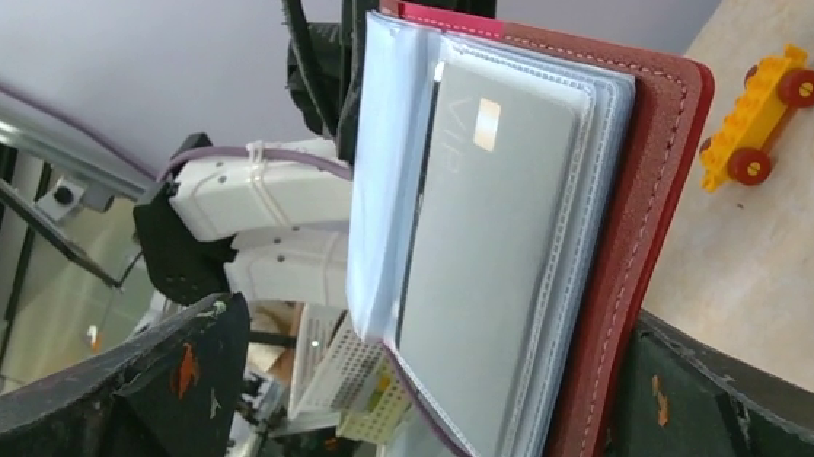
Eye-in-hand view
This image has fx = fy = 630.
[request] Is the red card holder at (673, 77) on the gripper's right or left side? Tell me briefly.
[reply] Right for the red card holder at (673, 77).
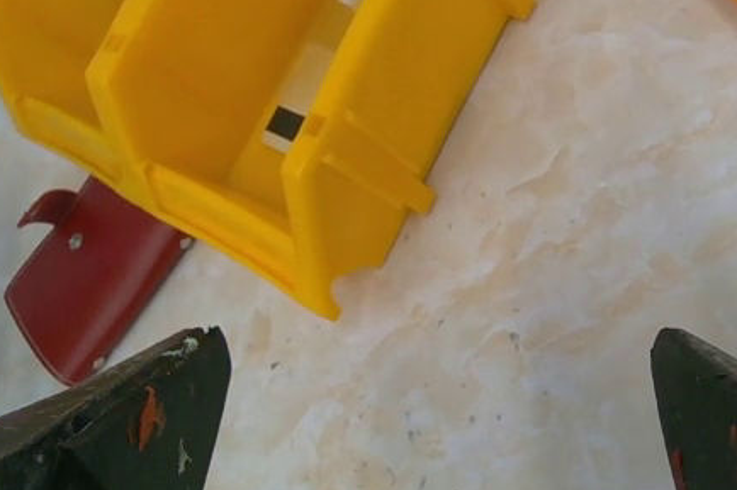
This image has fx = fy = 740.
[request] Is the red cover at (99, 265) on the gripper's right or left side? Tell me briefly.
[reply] Left for the red cover at (99, 265).
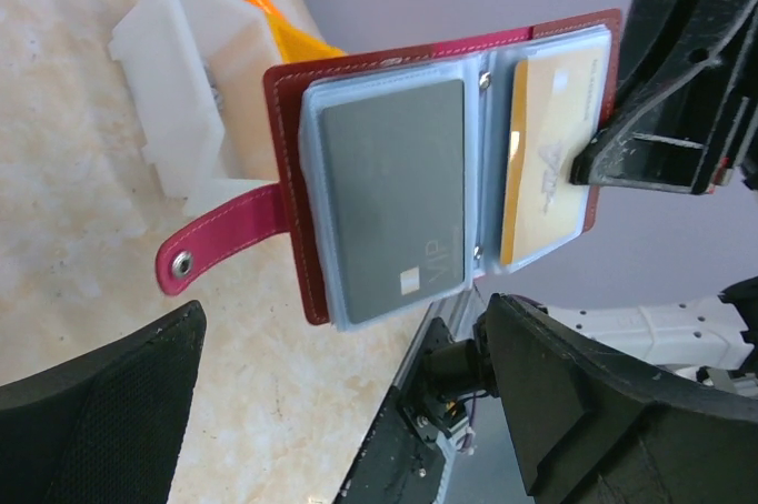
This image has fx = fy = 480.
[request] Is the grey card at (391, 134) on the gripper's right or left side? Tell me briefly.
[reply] Right for the grey card at (391, 134).
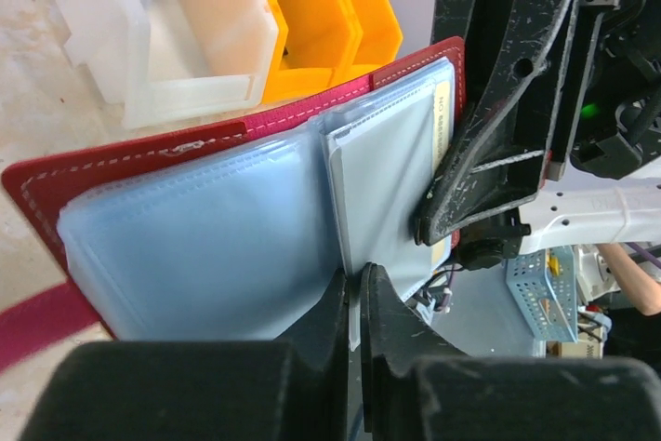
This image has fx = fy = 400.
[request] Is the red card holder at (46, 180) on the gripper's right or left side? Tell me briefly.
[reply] Left for the red card holder at (46, 180).
